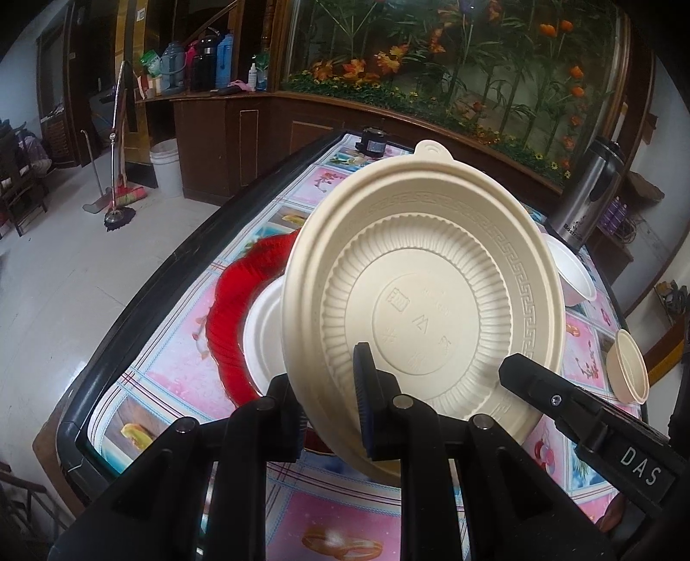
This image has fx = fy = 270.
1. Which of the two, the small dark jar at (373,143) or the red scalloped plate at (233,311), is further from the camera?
small dark jar
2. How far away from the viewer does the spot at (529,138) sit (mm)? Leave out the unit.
960
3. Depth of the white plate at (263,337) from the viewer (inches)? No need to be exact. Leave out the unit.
7
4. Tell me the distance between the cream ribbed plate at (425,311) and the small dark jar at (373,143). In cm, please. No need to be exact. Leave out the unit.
50
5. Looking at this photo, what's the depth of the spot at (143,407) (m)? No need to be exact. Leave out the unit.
0.15
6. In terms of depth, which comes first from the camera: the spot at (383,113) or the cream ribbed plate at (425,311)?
cream ribbed plate at (425,311)
